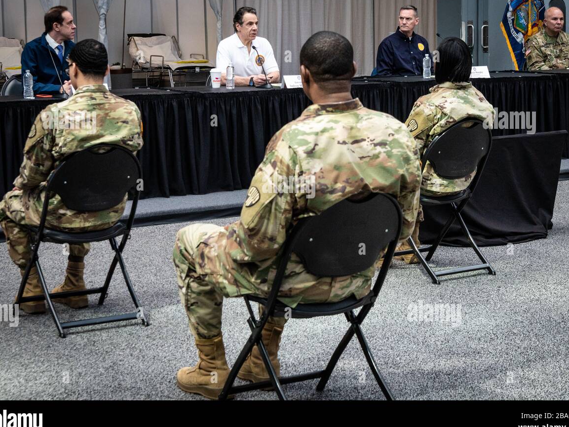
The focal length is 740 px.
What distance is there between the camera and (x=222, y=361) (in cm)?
227

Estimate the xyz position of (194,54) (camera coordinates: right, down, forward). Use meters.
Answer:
(-1.30, -2.29, 10.70)

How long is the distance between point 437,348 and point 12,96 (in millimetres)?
3465

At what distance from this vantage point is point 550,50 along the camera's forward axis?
7131 mm

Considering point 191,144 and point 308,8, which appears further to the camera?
point 308,8

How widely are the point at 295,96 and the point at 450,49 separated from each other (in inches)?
78.6

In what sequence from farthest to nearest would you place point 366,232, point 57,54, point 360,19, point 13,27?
point 360,19 → point 13,27 → point 57,54 → point 366,232

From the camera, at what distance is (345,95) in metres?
1.87

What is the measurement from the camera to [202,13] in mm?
10861

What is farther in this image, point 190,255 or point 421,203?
point 421,203

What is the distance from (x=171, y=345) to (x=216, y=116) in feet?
8.64

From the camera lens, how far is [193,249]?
207cm

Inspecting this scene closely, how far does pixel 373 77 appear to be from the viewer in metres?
6.18

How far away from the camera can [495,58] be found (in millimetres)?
10911

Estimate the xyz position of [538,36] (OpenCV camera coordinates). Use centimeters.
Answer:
(248, -172, 721)

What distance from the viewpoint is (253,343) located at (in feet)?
6.55

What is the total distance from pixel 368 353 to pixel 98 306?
1479 mm

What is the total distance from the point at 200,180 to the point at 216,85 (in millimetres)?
808

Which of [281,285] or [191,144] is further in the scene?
[191,144]

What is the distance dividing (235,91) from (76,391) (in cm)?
317

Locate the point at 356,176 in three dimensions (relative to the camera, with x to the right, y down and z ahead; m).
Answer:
(0.17, -0.09, 1.78)

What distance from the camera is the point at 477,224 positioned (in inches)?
163

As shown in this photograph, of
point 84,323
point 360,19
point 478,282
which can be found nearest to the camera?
point 84,323
